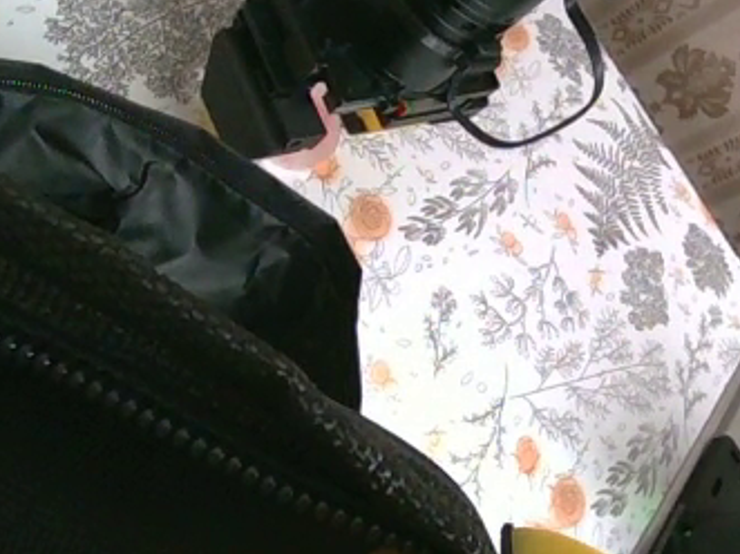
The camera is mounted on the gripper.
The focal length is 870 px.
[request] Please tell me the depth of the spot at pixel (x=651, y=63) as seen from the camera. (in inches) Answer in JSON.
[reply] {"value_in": 28.3}
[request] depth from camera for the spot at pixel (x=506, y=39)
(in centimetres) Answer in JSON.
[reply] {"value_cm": 60.7}
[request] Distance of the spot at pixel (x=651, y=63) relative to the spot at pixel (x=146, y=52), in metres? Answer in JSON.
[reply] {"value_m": 0.452}
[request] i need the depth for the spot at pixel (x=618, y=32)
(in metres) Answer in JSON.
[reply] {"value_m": 0.724}
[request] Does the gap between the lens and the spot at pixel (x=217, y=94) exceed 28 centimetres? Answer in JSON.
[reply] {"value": true}
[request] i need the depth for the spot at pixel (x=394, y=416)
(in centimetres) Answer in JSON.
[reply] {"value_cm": 45.6}
